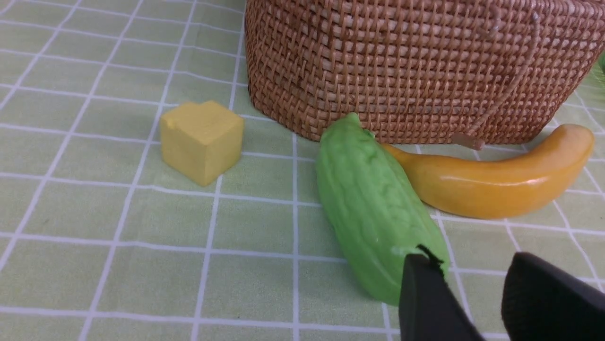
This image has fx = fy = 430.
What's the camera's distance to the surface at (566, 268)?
27.3 centimetres

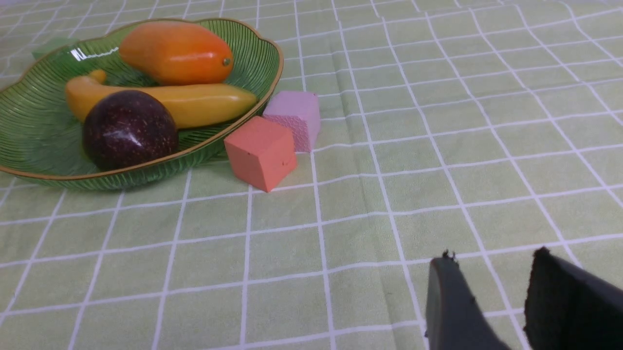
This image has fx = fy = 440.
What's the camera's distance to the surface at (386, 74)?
42.8 centimetres

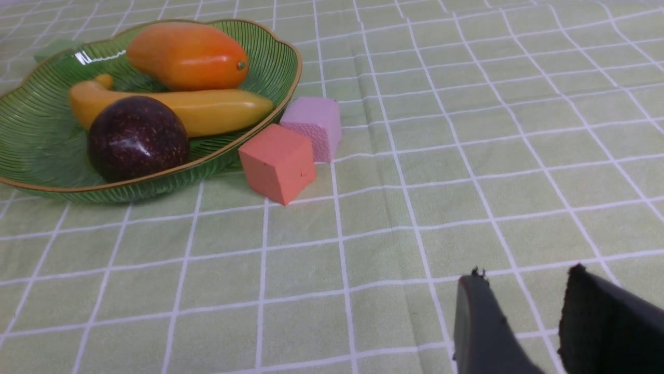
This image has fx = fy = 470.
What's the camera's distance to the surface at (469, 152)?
34.5 centimetres

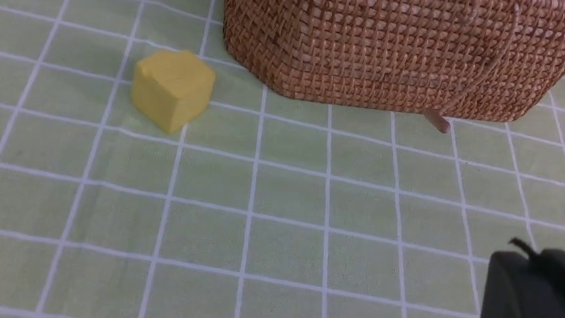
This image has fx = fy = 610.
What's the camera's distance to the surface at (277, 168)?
38.4 centimetres

